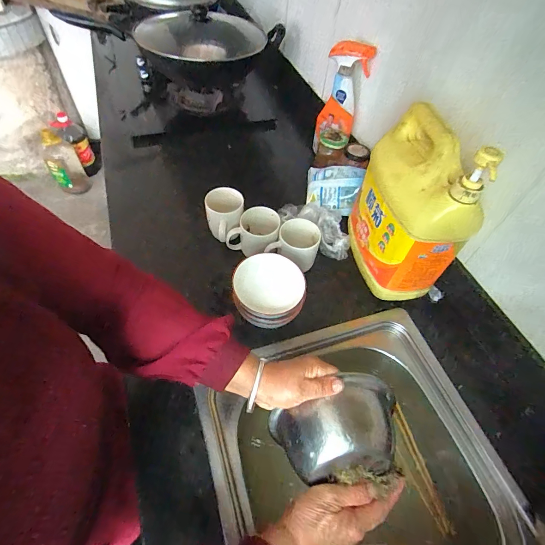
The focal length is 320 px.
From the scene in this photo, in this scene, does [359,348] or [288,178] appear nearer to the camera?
[359,348]

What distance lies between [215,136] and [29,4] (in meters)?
1.16

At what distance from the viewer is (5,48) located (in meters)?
1.30

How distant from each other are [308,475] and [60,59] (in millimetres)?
1974

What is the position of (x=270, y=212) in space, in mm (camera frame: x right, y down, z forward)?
(-3, -116, 629)

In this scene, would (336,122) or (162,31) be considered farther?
(162,31)

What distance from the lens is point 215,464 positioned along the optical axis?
1.465ft

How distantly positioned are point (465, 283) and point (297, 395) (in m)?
0.38

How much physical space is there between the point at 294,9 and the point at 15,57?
1.23 meters

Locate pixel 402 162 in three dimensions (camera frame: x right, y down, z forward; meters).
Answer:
(0.196, -0.166, 0.490)

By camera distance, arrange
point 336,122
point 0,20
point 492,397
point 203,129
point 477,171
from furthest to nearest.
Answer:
point 0,20 → point 203,129 → point 336,122 → point 492,397 → point 477,171

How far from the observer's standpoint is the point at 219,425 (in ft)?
1.56

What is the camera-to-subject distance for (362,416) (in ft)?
1.25

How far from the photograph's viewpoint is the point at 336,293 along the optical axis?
628 millimetres

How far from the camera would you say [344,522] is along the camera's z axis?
0.34 m

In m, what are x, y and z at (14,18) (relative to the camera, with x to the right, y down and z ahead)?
(-1.068, -1.052, 1.342)

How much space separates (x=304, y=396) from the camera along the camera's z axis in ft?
1.22

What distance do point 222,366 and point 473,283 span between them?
1.473 ft

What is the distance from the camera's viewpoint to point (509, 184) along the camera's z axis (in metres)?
0.45

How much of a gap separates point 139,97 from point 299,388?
3.442 ft

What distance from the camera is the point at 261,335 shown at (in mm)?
542

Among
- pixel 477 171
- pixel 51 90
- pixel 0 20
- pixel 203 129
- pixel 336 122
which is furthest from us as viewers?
pixel 51 90

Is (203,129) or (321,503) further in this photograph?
(203,129)
